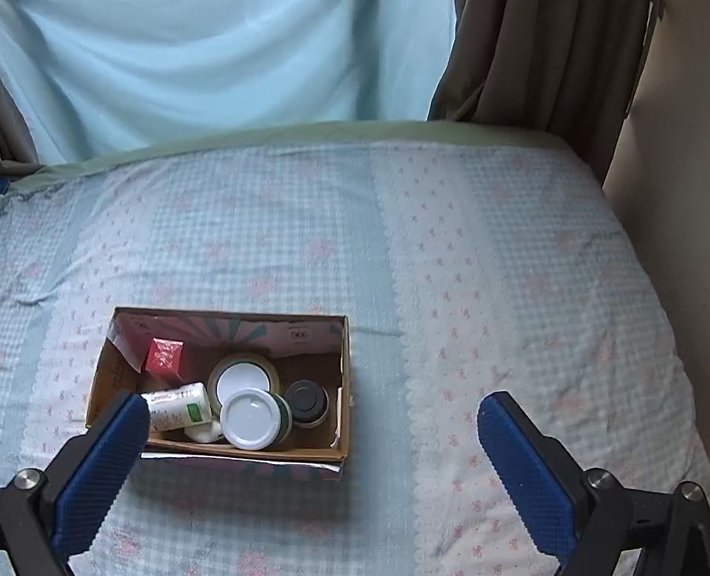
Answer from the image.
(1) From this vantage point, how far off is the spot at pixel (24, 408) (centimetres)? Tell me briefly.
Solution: Maybe 44.5 centimeters.
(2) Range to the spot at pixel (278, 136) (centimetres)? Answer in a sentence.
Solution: The spot at pixel (278, 136) sits about 78.1 centimeters away.
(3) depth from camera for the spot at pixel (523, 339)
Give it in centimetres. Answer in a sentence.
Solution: It's about 53.2 centimeters away.
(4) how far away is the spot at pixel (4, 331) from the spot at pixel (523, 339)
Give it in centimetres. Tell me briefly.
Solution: 92.5 centimeters
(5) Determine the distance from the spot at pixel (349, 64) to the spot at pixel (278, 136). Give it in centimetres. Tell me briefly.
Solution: About 31.4 centimeters.
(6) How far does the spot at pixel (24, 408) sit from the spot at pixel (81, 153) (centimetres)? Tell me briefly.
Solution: 92.1 centimeters or so.
